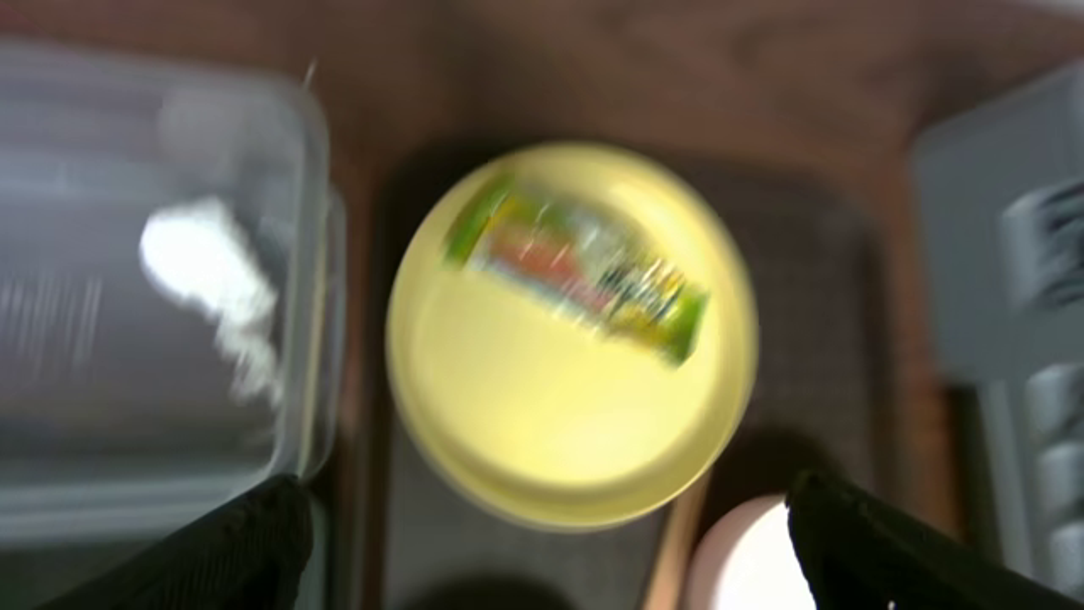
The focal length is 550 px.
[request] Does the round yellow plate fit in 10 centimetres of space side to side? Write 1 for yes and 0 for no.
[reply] 0
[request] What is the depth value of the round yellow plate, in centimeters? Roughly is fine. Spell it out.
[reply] twenty-eight centimetres
